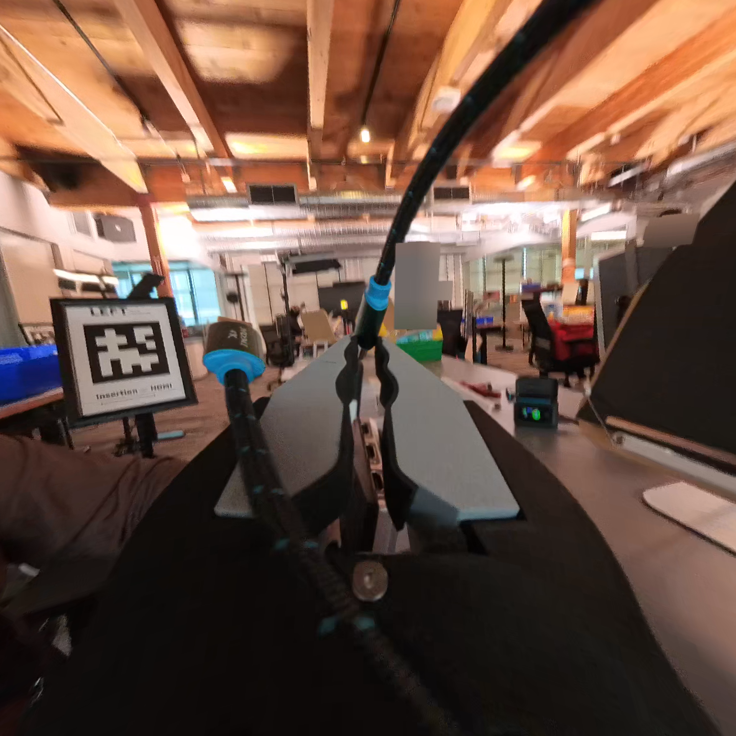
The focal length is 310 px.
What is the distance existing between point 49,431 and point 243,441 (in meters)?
2.379

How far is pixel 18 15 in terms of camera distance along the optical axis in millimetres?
2309

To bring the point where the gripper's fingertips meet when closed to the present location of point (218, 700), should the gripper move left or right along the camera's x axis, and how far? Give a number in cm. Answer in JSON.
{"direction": "left", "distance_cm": 1.8}

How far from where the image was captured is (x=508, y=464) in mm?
75

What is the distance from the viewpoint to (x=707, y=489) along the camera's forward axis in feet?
0.864

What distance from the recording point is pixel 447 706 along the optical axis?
3.8 cm

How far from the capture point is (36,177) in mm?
4036

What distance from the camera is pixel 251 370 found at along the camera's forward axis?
0.109m

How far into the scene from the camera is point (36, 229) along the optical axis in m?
4.052

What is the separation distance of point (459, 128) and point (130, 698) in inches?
4.54

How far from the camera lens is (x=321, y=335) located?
6.760ft

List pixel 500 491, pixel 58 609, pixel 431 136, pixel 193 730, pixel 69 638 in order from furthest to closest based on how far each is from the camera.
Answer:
pixel 431 136, pixel 69 638, pixel 58 609, pixel 500 491, pixel 193 730

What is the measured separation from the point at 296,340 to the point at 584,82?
4.643 m

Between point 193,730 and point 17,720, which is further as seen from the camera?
point 17,720

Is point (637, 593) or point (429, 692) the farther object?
point (637, 593)

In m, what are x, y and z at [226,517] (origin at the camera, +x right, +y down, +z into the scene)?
(-0.029, 0.030, 0.063)

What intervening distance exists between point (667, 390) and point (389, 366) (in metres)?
0.354

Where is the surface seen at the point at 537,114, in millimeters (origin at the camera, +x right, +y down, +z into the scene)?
(1919, -2871, 3501)

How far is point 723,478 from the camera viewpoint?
9.59 inches

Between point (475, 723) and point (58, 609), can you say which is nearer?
point (475, 723)

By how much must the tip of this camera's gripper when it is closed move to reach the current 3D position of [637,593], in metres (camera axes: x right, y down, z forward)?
(0.221, 0.199, 0.100)

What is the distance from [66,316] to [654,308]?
3.565 ft

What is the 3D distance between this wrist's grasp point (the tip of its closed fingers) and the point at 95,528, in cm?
39.4

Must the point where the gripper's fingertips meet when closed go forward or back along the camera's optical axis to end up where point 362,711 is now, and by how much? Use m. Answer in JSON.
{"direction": "back", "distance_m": 0.115}

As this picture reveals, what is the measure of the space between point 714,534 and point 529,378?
0.364 m

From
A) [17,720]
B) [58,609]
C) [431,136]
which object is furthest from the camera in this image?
[431,136]

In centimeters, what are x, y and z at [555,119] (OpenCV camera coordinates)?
(260.6, -344.8, 428.9)
